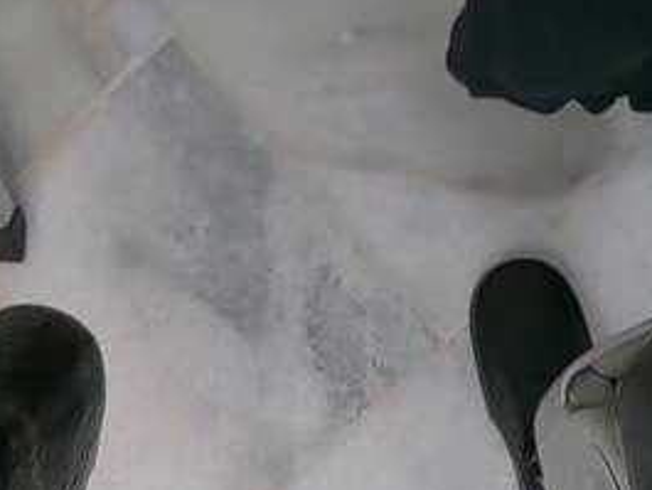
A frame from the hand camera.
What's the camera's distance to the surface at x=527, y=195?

Roughly 59.6 centimeters from the viewpoint.

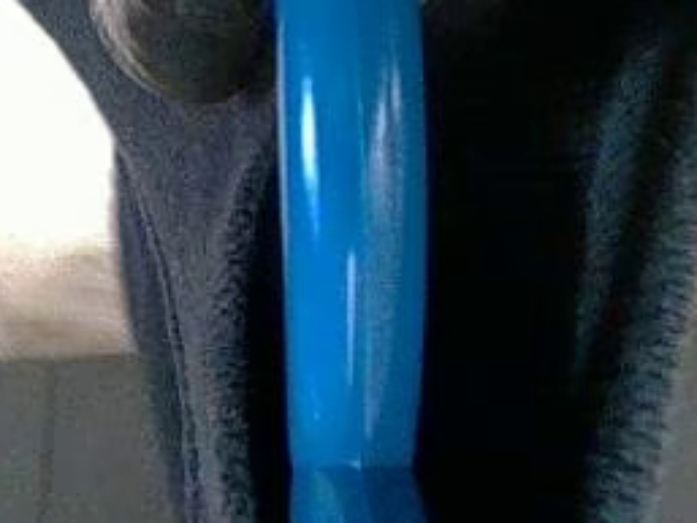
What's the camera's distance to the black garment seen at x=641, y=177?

Roughly 7.8 centimeters from the viewpoint.

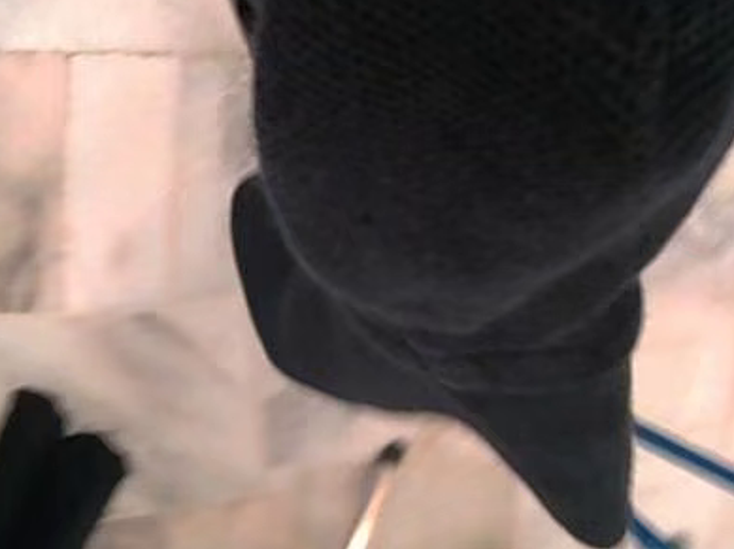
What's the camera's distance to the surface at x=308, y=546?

Roughly 104.9 centimeters from the viewpoint.

